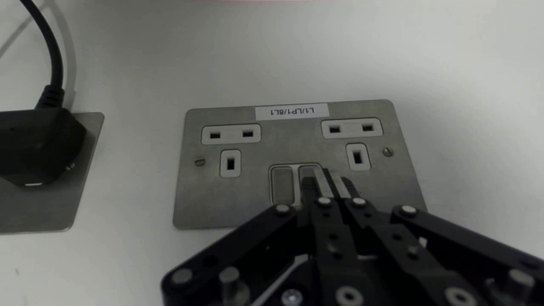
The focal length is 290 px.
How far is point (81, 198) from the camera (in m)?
0.18
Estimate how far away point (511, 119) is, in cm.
19.9
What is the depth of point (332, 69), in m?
0.23
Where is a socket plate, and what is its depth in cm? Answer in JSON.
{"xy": [218, 201], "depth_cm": 17.4}
